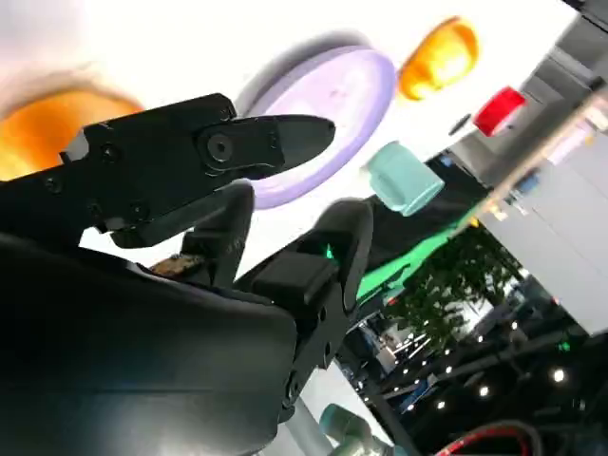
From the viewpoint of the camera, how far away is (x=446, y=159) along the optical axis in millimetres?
1173

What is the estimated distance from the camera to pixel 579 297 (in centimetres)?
239.6

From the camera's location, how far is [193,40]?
0.710ft

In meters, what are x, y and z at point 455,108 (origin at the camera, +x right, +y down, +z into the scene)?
(0.255, -0.208, 0.626)

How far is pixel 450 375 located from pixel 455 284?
4.215 ft

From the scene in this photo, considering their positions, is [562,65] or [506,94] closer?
[506,94]

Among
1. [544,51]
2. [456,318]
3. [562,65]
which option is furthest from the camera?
[456,318]

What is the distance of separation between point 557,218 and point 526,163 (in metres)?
0.641

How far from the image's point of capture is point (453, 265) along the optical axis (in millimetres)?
4086

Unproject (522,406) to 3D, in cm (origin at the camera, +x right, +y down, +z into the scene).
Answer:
(249.5, 200.5, 422.1)

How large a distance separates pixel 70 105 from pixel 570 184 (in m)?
2.511

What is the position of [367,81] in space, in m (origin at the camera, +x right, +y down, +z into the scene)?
(0.061, -0.148, 0.363)

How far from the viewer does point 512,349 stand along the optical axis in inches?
171.25

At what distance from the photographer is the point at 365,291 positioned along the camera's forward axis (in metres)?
1.109

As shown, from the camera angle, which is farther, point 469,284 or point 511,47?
point 469,284

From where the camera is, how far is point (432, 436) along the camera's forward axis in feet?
15.075

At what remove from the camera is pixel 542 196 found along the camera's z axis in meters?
2.238

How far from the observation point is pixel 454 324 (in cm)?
422.0

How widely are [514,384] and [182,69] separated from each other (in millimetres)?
5111

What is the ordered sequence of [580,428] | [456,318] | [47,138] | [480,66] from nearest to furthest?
[47,138] → [480,66] → [580,428] → [456,318]

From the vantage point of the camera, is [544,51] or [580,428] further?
[580,428]

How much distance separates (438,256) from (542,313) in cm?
141.5

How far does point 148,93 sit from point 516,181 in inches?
90.86
